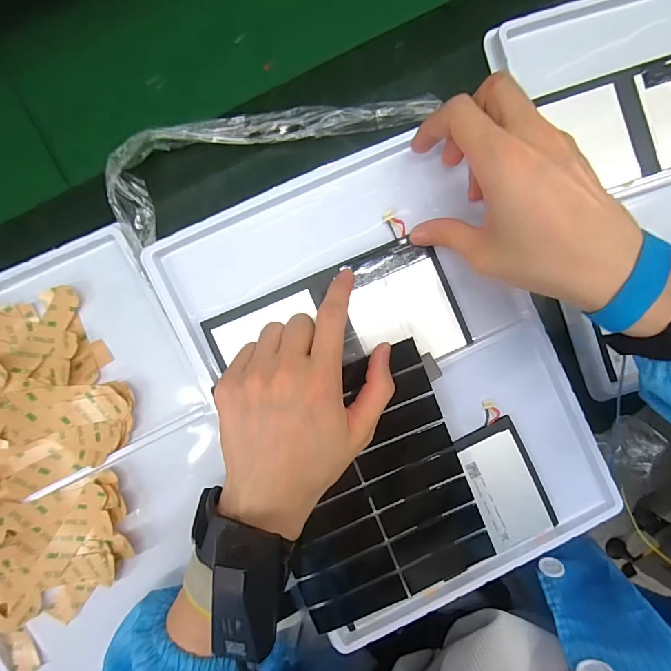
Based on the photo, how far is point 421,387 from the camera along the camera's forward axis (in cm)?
27.8

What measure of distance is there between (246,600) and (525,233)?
23.6 cm

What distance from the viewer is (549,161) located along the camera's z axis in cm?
20.7

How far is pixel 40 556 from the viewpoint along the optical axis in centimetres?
30.9

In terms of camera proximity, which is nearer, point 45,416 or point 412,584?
point 412,584

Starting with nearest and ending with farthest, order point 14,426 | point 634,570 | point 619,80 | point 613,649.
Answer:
1. point 613,649
2. point 14,426
3. point 619,80
4. point 634,570

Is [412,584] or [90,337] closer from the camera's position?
[412,584]

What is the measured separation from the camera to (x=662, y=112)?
341 mm

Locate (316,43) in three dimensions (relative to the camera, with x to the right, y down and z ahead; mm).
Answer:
(-14, -254, 372)

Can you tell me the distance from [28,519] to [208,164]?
0.303 metres

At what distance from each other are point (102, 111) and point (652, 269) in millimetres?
408

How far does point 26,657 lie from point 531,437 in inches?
16.97

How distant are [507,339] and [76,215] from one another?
362mm

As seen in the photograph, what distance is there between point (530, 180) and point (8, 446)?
39.6cm

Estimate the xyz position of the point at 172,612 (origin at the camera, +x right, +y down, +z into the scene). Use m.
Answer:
(-0.105, 0.181, 0.256)

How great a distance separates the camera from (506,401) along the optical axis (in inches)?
11.50

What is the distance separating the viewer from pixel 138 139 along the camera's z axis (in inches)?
12.27

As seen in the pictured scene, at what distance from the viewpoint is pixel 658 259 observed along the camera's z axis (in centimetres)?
20.2

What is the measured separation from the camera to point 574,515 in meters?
0.282

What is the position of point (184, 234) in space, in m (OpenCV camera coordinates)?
(-0.101, -0.067, 0.286)

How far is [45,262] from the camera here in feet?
1.059

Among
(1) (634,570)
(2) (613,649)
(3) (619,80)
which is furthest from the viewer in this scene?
(1) (634,570)

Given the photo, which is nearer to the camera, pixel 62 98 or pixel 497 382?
pixel 497 382
